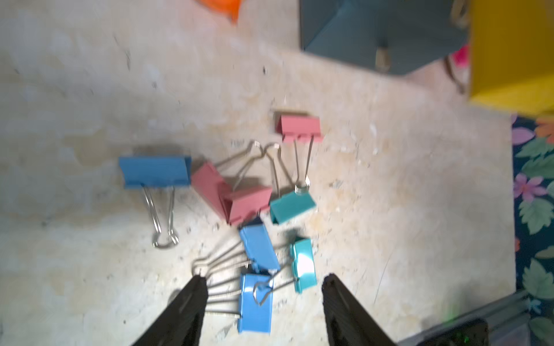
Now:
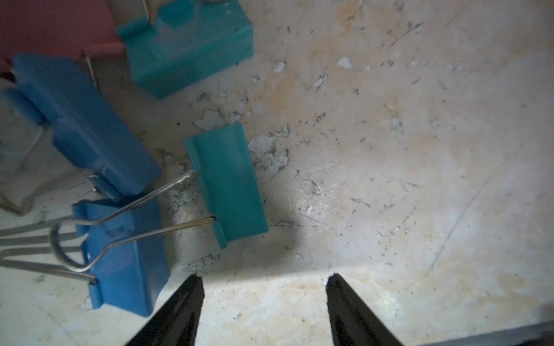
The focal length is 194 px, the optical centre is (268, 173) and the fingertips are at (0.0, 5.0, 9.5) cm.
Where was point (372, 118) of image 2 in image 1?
[347, 230]
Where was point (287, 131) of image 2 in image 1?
[317, 237]
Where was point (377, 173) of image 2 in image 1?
[350, 254]
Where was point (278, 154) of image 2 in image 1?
[314, 247]
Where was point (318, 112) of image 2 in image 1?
[329, 228]
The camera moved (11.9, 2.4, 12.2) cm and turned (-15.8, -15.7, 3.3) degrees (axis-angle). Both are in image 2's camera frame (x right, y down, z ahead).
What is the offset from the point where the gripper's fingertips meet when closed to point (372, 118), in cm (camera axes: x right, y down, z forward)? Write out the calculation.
Match in image 1: (347, 230)
Lens distortion: small, but non-square pixels can throw off triangulation
Estimated depth ≈ 10.7 cm
Right of the camera = (x - centre x) * depth / focal length = (372 - 268) * 10.7 / 194 = 5.7 cm
Down from the camera = (y - centre y) * depth / focal length = (118 - 173) * 10.7 / 194 = -3.0 cm
Offset = (right, down, depth) - fingertips = (5.7, -3.0, 10.7) - (0.0, 5.0, 9.5) = (5.7, -8.0, 1.2) cm
Between the fingers? no
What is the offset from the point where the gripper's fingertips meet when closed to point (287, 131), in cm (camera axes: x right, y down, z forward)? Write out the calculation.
Match in image 1: (317, 237)
Lens distortion: small
With the camera's turn undone = (317, 237) rotated by (15.8, 15.7, -3.3) degrees = (378, 180)
Shift in x = 378 - 287 = 91 px
Pixels from centre = 378 - 268 = 110 px
Depth = (focal length * move right - pixels from centre * move ahead) / shift = (194 * 11.9 - 110 * 12.2) / 91 = (2308.6 - 1342) / 91 = 966.6 / 91 = 10.6 cm
Right of the camera = (x - centre x) * depth / focal length = (287 - 268) * 10.6 / 194 = 1.0 cm
Down from the camera = (y - centre y) * depth / focal length = (131 - 173) * 10.6 / 194 = -2.3 cm
Offset = (right, down, depth) - fingertips = (1.0, -2.3, 10.6) - (0.0, 5.0, 9.5) = (1.0, -7.3, 1.1) cm
Between the fingers? no
